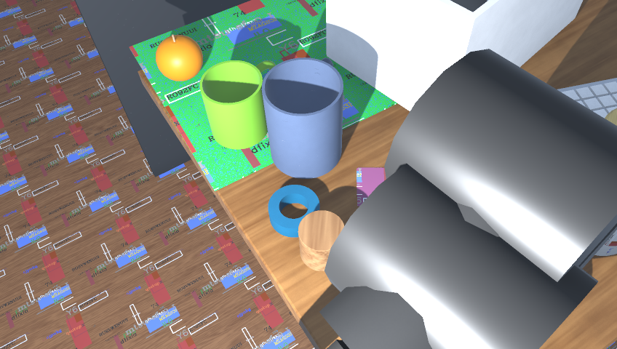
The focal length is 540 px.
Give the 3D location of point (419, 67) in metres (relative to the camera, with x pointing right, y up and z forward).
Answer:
(0.126, 0.121, 0.616)

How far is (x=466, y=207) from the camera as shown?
0.285 meters

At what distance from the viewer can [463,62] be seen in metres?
0.299

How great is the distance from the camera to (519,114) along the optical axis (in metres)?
0.275

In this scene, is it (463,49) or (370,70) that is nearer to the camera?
(463,49)

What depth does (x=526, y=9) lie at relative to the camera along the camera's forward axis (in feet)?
1.981

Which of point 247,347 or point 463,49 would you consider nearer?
point 463,49

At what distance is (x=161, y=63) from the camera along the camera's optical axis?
0.687 metres

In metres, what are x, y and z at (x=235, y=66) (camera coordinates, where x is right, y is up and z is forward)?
(-0.085, 0.126, 0.634)

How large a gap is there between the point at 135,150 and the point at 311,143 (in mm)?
1013

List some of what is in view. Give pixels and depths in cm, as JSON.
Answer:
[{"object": "cylinder", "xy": [318, 237], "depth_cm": 52.9}, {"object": "mug", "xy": [304, 134], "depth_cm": 55.8}]

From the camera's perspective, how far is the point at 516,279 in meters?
0.262

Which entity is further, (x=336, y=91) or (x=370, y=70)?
(x=370, y=70)

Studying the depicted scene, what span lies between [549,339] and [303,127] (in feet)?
1.018

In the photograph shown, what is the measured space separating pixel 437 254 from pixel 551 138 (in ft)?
0.260

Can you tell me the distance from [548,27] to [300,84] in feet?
1.128

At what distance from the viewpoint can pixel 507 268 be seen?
0.872ft

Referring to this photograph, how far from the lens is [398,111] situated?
68.1 centimetres
